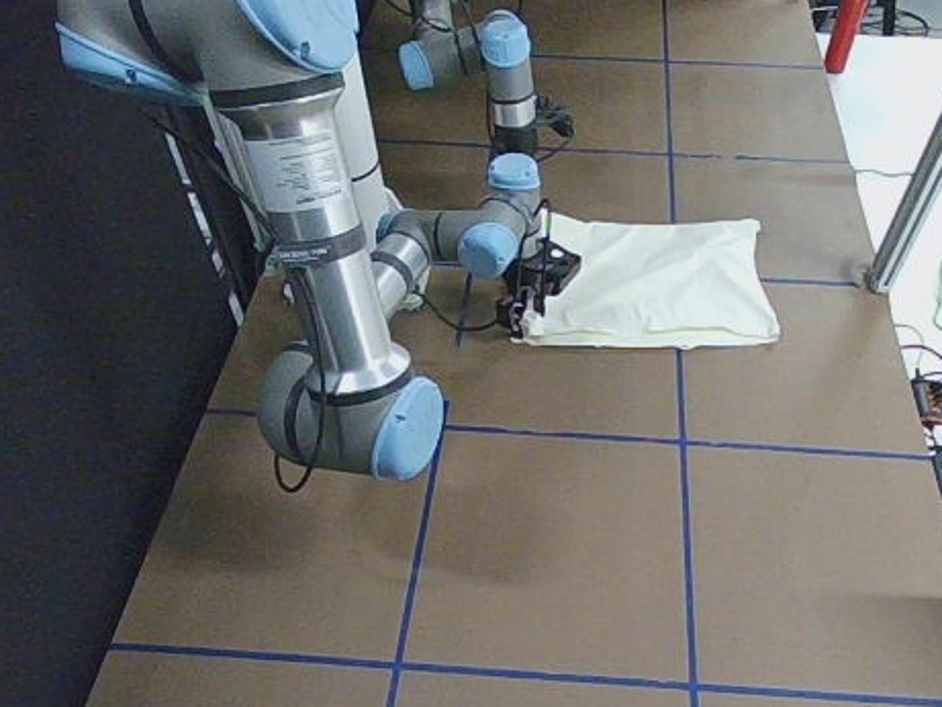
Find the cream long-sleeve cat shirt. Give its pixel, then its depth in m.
(638, 280), 1.450 m
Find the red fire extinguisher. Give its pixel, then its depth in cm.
(853, 7), 195.6 cm
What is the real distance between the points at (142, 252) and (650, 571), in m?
0.885
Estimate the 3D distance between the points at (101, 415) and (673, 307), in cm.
95.3
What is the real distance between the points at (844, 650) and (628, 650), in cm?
29.6
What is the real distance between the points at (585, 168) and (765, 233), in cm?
42.4
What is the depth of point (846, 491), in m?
1.183
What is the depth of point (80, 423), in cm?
100.5
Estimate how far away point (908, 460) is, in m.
1.215
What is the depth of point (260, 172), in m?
0.677
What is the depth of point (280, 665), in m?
1.021
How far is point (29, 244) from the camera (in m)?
0.878
